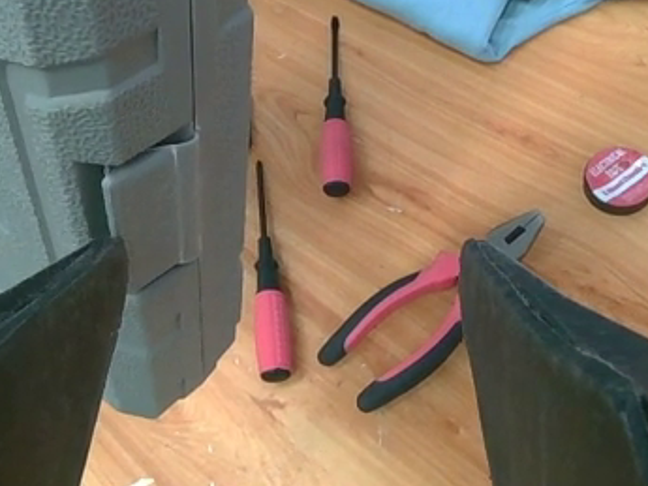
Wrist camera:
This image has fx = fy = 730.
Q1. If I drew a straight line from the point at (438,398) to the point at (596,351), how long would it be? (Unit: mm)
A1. 360 millimeters

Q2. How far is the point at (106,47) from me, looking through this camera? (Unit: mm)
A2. 115 millimeters

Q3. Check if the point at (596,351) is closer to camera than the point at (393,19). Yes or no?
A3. Yes

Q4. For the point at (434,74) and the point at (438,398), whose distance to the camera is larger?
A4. The point at (434,74)

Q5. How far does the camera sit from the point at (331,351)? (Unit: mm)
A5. 453 millimeters

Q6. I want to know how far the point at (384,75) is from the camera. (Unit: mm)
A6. 536 millimeters

